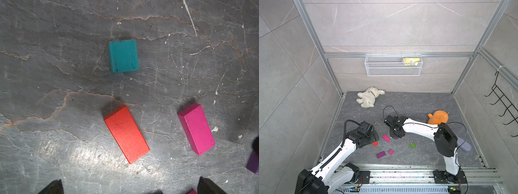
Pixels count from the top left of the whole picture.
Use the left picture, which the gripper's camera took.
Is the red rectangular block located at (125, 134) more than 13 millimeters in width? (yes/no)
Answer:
Yes.
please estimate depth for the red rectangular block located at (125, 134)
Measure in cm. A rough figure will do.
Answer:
16
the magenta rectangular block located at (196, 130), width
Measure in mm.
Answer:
32
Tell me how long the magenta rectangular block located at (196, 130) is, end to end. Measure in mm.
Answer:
63
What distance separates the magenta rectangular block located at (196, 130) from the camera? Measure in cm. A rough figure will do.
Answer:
19
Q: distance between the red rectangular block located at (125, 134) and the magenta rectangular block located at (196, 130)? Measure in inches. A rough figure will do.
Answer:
4
